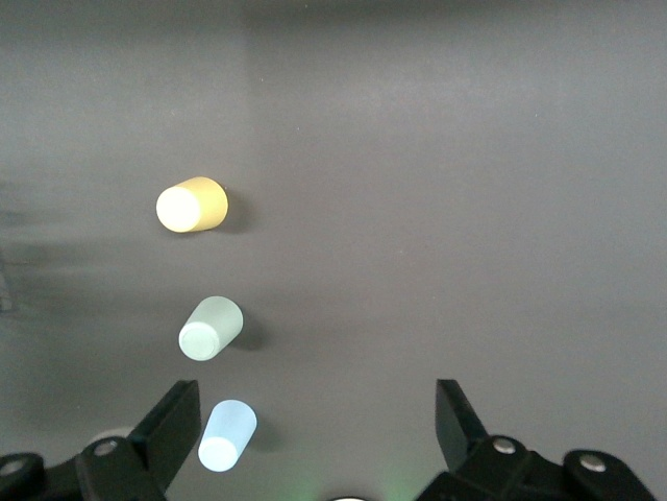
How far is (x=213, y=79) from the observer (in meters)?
0.545

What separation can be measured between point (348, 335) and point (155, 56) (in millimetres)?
479

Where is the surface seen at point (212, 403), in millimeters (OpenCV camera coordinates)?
(-203, 247, 656)

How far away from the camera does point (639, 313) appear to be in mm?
602

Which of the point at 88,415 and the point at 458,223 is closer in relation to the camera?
the point at 458,223

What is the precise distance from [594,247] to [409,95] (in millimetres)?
347

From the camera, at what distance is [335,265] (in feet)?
1.963

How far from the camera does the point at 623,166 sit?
555mm

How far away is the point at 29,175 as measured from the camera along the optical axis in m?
0.581

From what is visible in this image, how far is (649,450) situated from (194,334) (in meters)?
0.741

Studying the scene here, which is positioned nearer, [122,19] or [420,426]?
[122,19]

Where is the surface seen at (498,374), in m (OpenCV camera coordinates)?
(0.255, 0.192, 0.630)

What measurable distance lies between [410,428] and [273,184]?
44.5cm

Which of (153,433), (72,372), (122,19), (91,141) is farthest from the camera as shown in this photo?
(72,372)

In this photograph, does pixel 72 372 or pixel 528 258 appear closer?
pixel 528 258

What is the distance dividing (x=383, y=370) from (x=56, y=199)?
0.553 m

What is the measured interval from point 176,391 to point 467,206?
0.510 metres

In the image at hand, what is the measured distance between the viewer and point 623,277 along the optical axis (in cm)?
59.0

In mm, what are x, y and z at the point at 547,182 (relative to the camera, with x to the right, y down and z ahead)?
(297, -98, 563)

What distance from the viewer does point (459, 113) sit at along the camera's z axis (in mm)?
546

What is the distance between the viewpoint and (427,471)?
673 millimetres

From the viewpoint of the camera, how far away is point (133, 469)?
0.094 metres

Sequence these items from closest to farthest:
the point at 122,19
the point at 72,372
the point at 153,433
the point at 153,433, the point at 122,19, the point at 72,372
